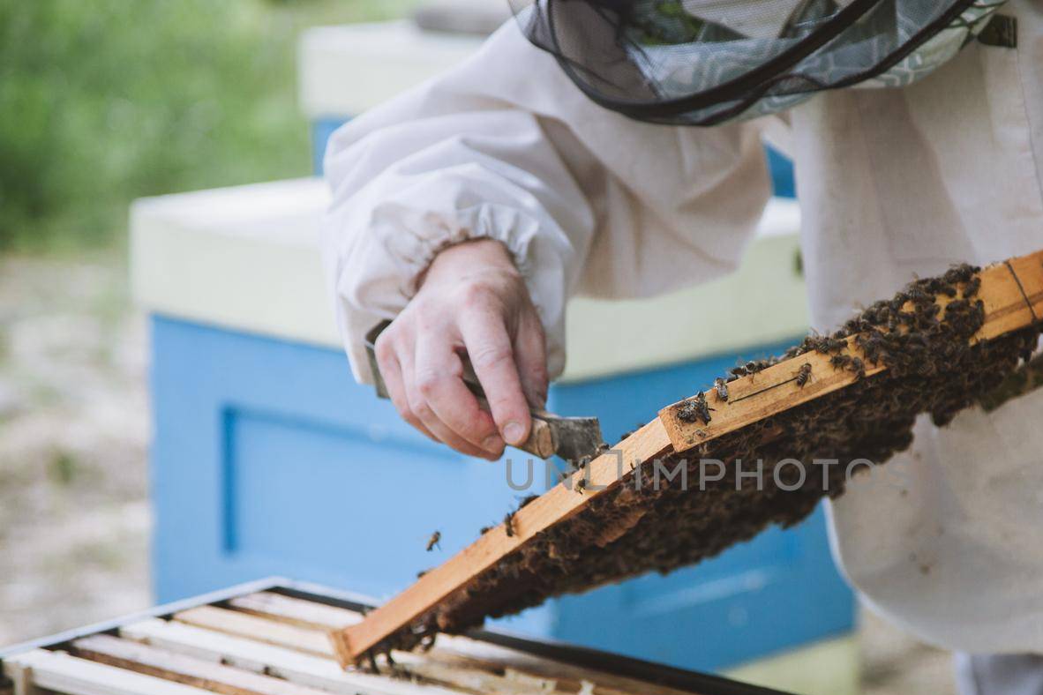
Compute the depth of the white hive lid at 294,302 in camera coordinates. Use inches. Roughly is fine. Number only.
74
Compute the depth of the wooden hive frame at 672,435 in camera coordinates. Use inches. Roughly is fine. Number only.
41
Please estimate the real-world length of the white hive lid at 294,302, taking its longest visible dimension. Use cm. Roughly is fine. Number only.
55
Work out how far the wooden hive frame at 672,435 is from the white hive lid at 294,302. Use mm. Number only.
905
